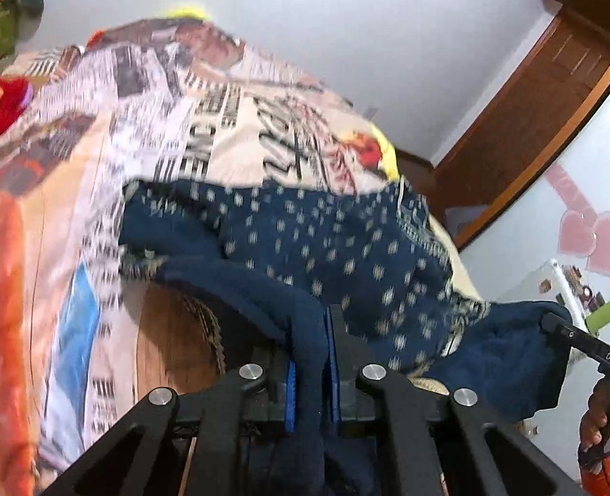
(1) In this image, is the surface at (x=511, y=215) over 58cm away from the camera? Return a boolean.
Solution: True
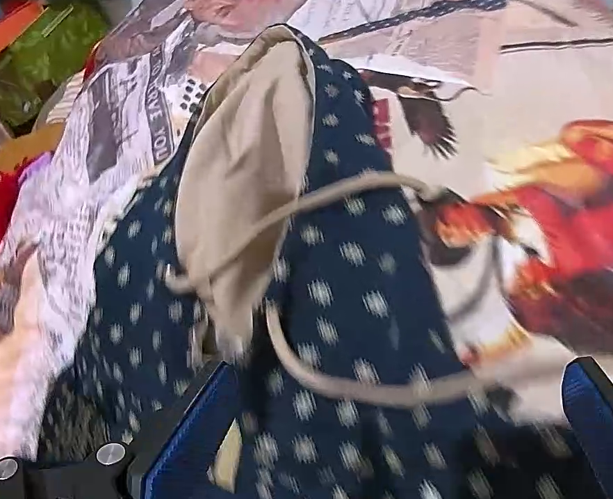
(2) In this image, is the surface at (x=162, y=127) over 30cm away from the camera? Return a boolean.
Solution: True
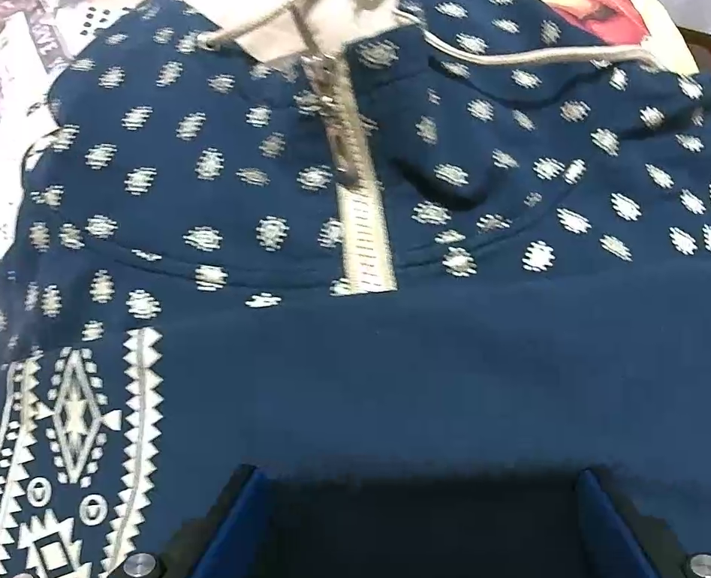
(3) In this image, is the surface at (x=701, y=20) over 70cm away from the camera? Return a boolean.
Solution: True
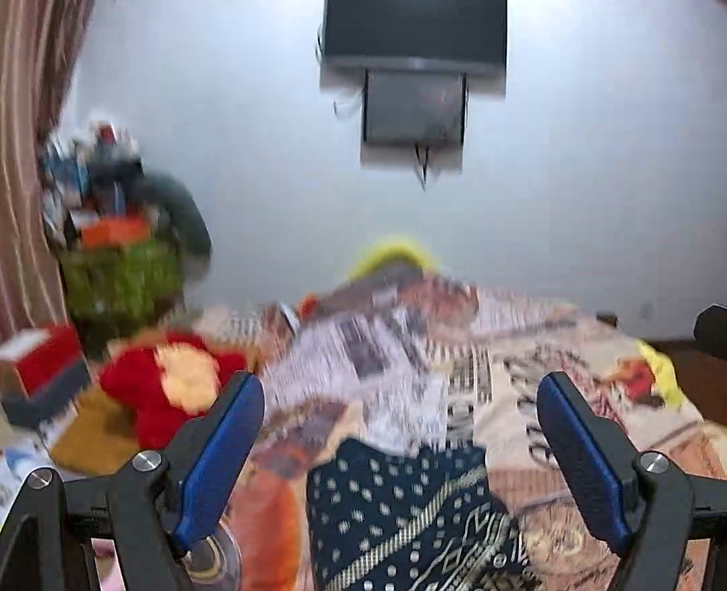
(4) In this image, is the surface at (x=201, y=302) over 89cm away from the camera? Return a boolean.
Solution: True
